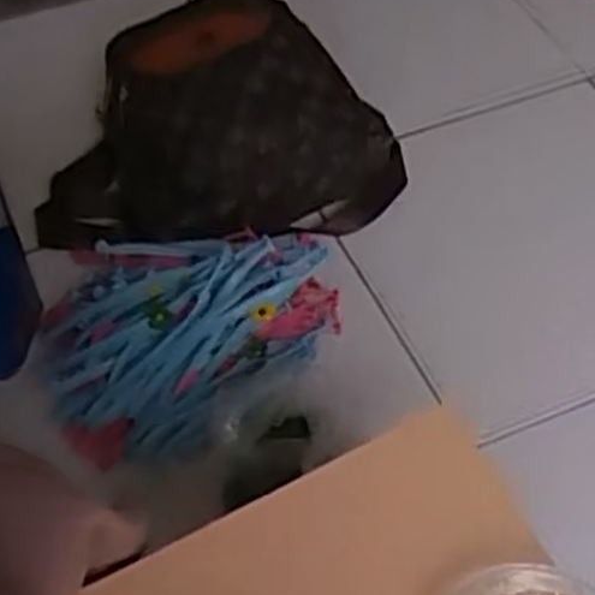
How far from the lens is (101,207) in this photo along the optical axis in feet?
3.228

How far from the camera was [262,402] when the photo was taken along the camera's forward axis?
82.5cm

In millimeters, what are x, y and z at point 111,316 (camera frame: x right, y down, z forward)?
(-165, 18, 844)

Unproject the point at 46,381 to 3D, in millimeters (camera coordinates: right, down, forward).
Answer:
(-219, 74, 832)

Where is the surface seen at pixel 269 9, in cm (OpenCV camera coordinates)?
(-2.8, -28.6, 96.7)

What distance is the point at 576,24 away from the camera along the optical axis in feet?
4.883

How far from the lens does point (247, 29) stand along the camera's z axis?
946mm

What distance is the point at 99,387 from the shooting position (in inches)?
32.39

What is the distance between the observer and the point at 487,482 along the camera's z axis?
55.1 cm

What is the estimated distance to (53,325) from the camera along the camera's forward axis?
0.861 m

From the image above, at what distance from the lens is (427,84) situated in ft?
4.432

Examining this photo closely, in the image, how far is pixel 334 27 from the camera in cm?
130.2
